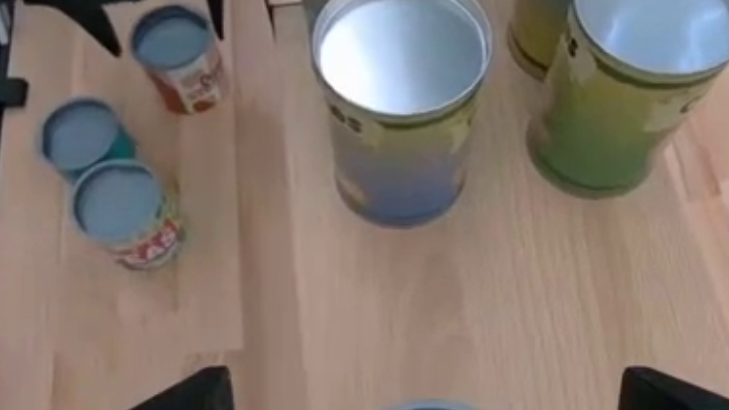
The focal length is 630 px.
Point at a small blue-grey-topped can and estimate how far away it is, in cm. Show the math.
Position in the image: (84, 138)
Edges: (41, 152), (119, 121)
Apparent size = √((119 − 41)² + (152 − 121)²) = 84 px
True size ≈ 6.4 cm
Distance = focal length × true size ÷ apparent size = 630 × 6.4 ÷ 84 = 48.0 cm
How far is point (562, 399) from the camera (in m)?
0.284
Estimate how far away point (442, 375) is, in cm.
28.9
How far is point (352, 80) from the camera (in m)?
0.234
